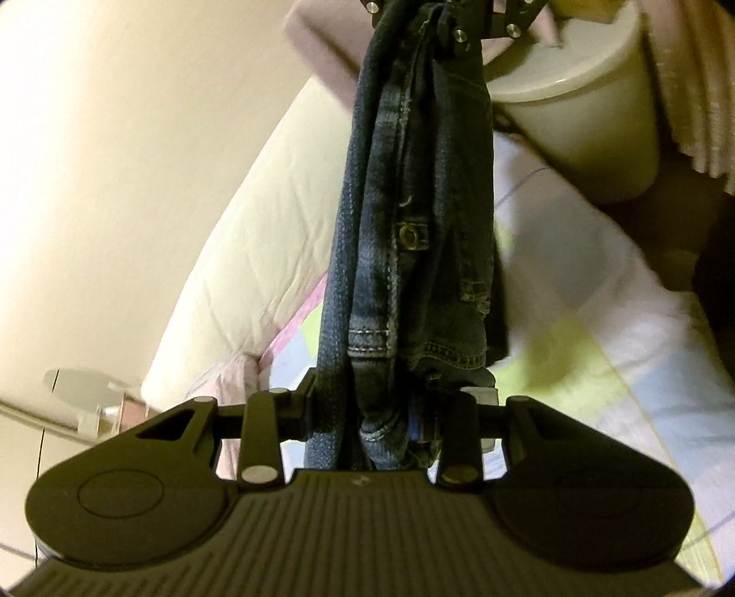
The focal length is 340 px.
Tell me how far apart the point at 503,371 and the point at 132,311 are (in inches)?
40.12

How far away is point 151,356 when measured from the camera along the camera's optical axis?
1.01 m

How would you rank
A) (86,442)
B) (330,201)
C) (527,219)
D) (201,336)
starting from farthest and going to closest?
(86,442) → (201,336) → (330,201) → (527,219)

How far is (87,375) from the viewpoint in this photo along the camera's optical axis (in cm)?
100.6

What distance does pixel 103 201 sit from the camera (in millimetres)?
669

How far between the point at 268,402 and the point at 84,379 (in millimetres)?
1450

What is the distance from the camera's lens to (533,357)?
37.0cm

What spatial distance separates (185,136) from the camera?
64.3 centimetres

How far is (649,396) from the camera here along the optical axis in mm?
247

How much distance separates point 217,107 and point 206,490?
0.80 meters

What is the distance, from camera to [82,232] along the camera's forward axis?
696mm

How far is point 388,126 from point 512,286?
1.213 ft

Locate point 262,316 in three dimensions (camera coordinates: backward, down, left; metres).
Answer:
(-0.800, 0.019, 0.248)

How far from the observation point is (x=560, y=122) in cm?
49.2

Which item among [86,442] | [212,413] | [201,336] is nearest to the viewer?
[212,413]

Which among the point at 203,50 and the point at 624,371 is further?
the point at 203,50

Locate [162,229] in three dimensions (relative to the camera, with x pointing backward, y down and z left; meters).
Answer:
(-0.766, -0.203, 0.528)

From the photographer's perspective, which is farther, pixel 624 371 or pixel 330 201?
pixel 330 201

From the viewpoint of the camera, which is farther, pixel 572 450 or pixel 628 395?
pixel 628 395

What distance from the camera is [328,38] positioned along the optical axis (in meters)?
0.45

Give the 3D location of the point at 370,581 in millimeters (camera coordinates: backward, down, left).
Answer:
(-39, 40, -1)

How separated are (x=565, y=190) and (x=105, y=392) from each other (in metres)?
1.58

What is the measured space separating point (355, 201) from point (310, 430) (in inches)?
2.94
